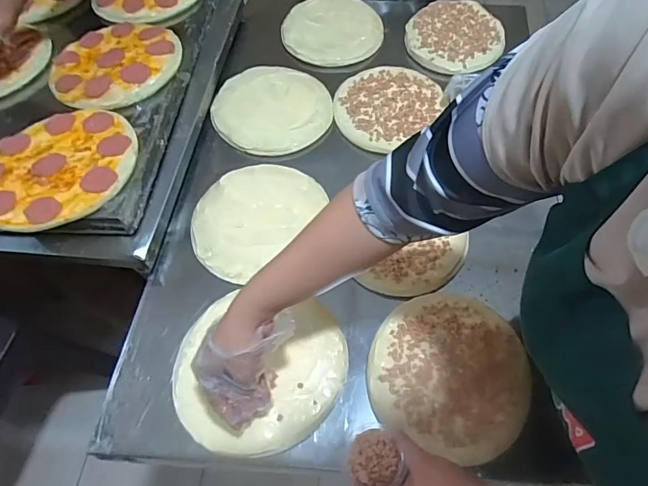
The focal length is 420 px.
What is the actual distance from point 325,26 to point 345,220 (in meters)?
0.628

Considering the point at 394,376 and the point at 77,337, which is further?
the point at 77,337

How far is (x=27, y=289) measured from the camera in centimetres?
102.9

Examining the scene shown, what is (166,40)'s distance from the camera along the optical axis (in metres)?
0.704

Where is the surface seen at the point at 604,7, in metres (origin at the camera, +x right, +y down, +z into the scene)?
(0.141, -0.119, 0.196)

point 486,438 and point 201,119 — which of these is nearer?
point 486,438

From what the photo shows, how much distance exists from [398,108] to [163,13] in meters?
0.443

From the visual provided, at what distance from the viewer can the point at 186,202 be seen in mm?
686

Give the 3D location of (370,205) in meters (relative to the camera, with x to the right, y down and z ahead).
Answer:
(0.042, -0.033, 0.366)

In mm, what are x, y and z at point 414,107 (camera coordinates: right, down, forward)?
(162, -241, 734)

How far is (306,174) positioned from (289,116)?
12.3 centimetres

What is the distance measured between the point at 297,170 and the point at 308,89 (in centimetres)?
18.1

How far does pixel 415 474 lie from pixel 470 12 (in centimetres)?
85.9

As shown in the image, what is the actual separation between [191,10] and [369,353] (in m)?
0.677

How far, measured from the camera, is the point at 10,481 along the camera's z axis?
120.2 centimetres

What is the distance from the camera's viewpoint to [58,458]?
1.180 metres

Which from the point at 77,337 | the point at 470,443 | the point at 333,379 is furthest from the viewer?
the point at 77,337

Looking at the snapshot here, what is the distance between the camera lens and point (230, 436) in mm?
494

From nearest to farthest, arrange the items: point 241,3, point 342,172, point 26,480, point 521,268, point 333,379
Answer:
1. point 333,379
2. point 521,268
3. point 342,172
4. point 241,3
5. point 26,480

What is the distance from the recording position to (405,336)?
0.539m

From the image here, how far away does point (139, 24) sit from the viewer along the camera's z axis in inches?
29.69

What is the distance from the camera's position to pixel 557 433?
631mm
